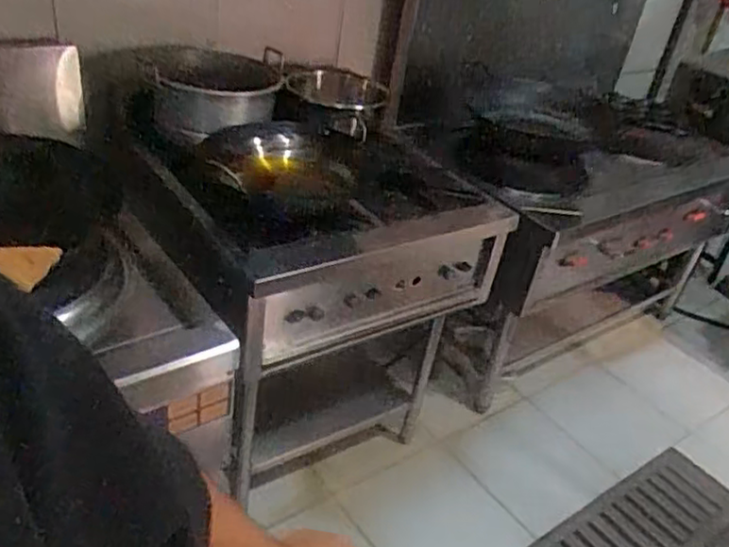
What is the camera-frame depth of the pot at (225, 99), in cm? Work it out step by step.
Edges: (153, 86), (282, 85)
Physical size across the line of sight: about 32.0 cm
Size in the image = sqrt((282 - 153)^2 + (86 - 85)^2) = 129 px
Focal length: about 670 px
Distance = focal length * physical size / size in the image = 670 * 32.0 / 129 = 166.2 cm
